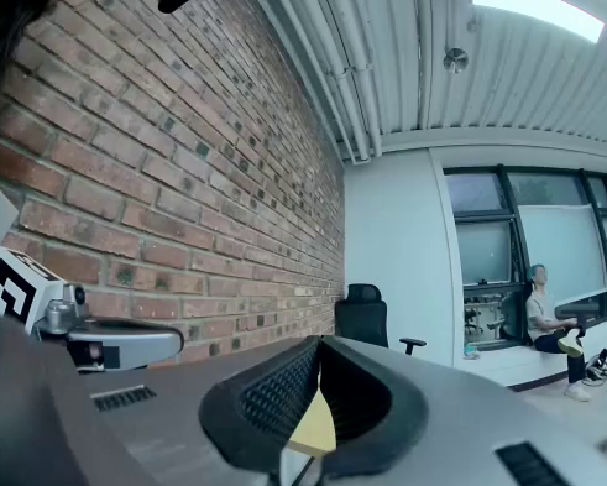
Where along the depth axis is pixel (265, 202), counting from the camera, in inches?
approx. 28.4 in

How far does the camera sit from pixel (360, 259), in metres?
approx. 1.840 m

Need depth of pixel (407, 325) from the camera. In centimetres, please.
approx. 147.8 cm

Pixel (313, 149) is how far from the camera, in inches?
approx. 48.5 in

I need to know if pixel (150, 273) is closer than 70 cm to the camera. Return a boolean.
true

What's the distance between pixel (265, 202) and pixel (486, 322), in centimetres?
approx. 258.9 cm

